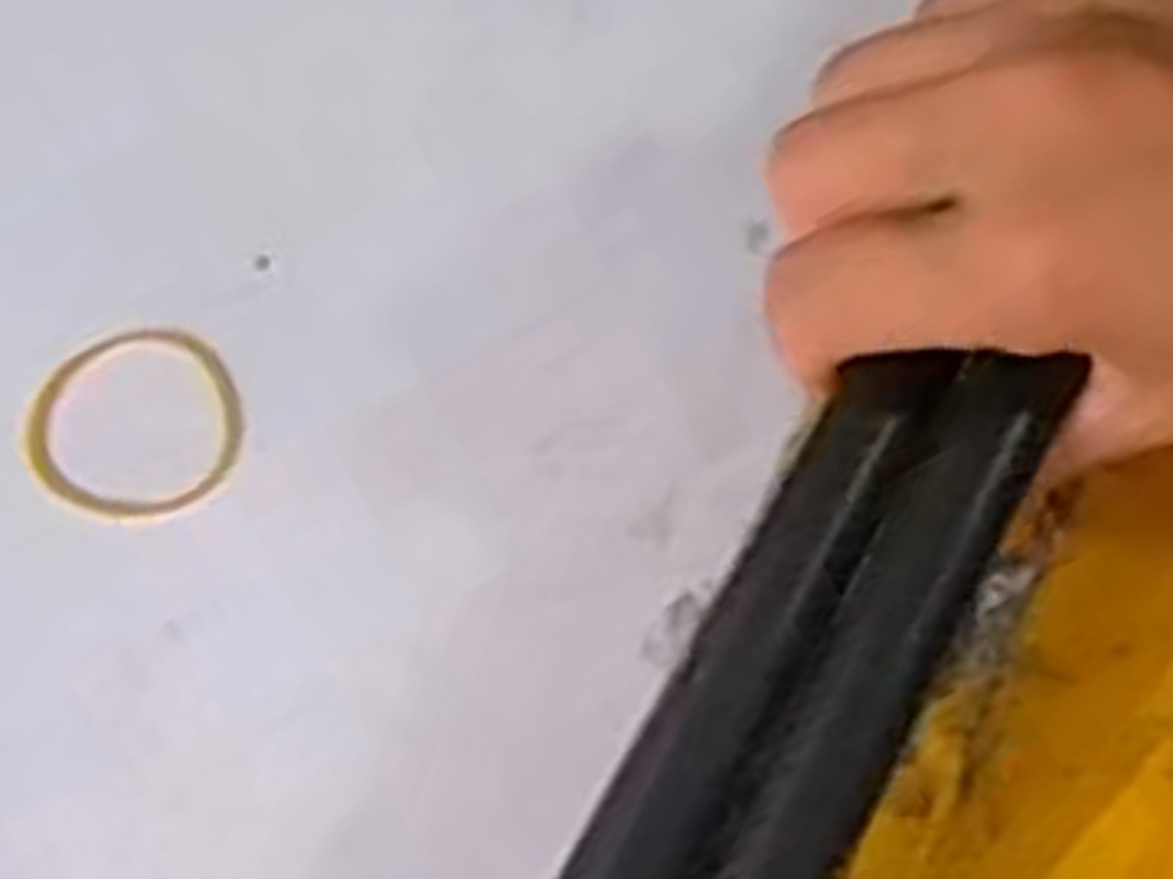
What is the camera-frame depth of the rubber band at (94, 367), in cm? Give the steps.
Edges: (20, 426), (246, 426)
Actual span across the view ≈ 4.4 cm
Span in the image = 246 - 20 = 226 px
Focal length ≈ 2020 px
Depth = focal length · actual span / span in the image = 2020 · 4.4 / 226 = 39.3 cm
